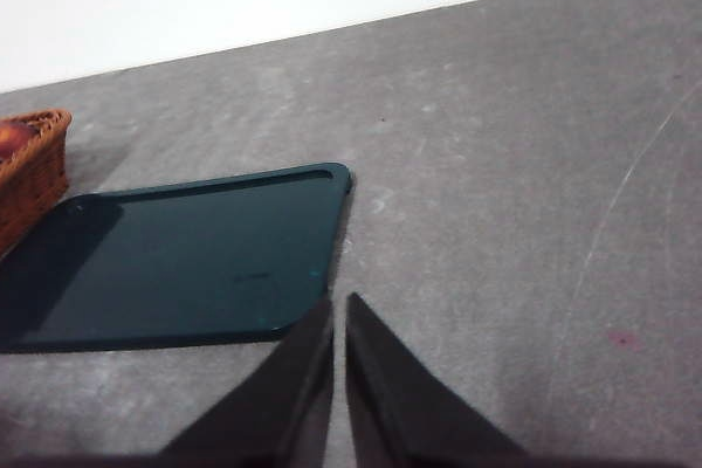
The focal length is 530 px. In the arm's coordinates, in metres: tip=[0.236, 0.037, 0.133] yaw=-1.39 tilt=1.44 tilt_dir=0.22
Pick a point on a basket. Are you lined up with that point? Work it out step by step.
Basket: pixel (12, 198)
Going straight down, the gripper lands: below the image
Gap right in the image ≈ -0.291 m
Gap up in the image ≈ 0.277 m
Image right, in the arm's axes = (cos(yaw), sin(yaw)) = (cos(-1.39), sin(-1.39)) = (0.180, -0.984)
Image up, in the arm's axes = (-sin(yaw), cos(yaw)) = (0.984, 0.180)
Move = gap right · image right + gap up · image up = -0.291 · (0.180, -0.984) + 0.277 · (0.984, 0.180) = (0.220, 0.336) m
Target = tip + move = (0.236, 0.037) + (0.220, 0.336) = (0.456, 0.373) m
Length of the move = √(0.220² + 0.336²) = 0.402 m
Lined up (within 0.02 m)? 0.402 ≥ 0.02, so no
